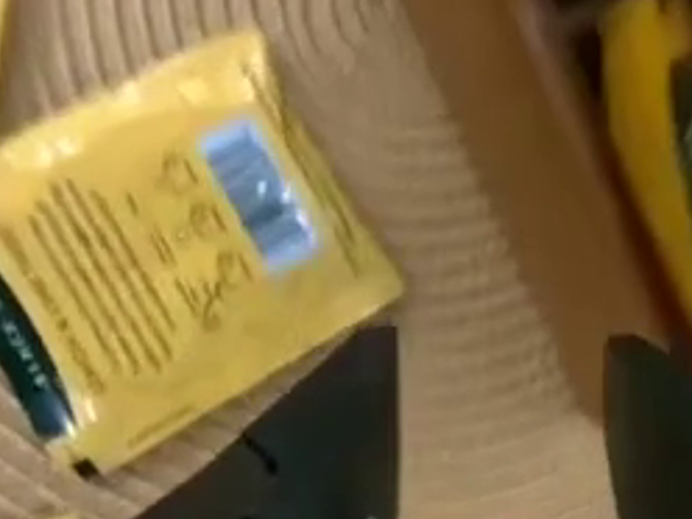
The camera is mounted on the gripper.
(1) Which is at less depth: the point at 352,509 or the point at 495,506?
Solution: It looks like the point at 352,509 is nearer.
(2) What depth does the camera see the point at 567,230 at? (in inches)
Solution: Looks like 6.9 in.
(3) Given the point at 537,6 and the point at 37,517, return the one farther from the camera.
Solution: The farther one is the point at 37,517.
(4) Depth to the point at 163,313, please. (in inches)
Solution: Maybe 7.2 in.
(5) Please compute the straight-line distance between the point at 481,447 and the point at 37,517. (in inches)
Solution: It comes to 3.6 in.
